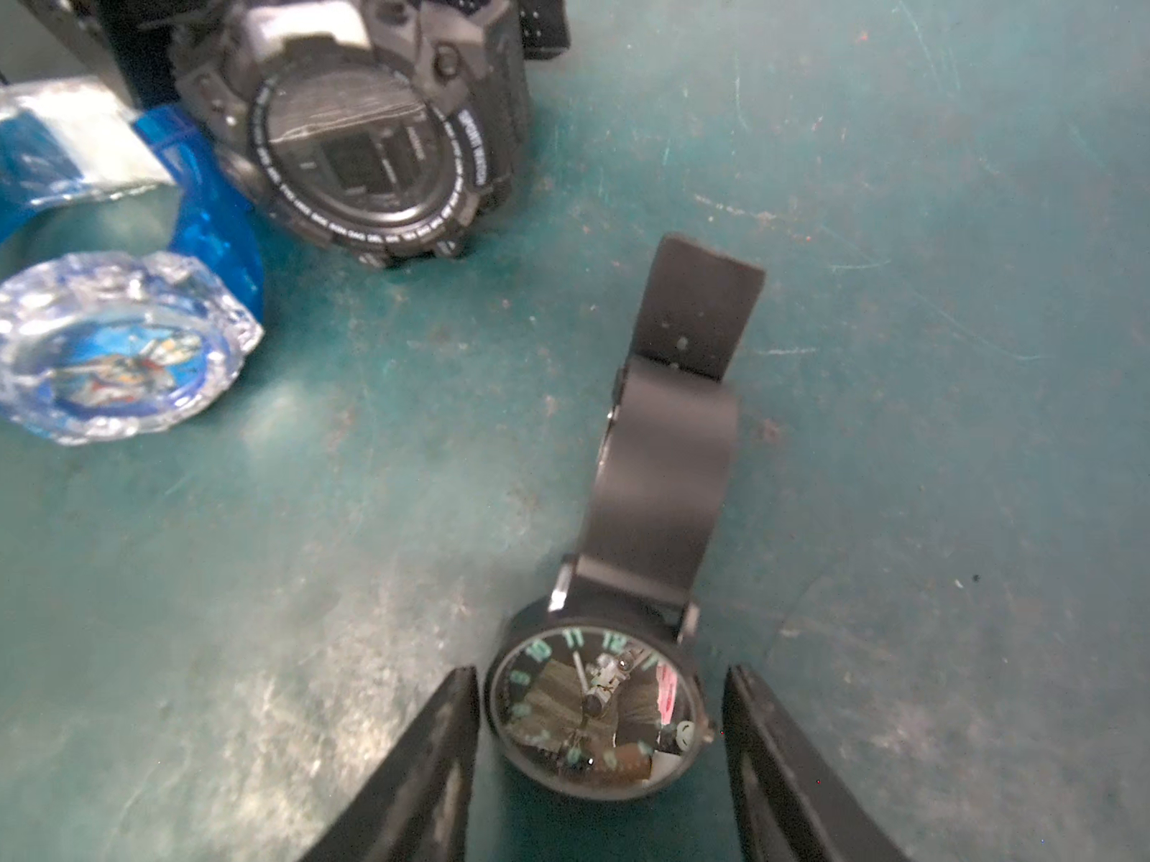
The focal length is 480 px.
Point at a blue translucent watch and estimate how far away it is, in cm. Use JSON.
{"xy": [107, 339], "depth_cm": 9.1}
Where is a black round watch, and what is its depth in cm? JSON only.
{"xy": [596, 713], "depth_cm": 8.9}
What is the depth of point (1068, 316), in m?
0.132
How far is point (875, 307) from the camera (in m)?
0.131
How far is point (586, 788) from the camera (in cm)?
9.3
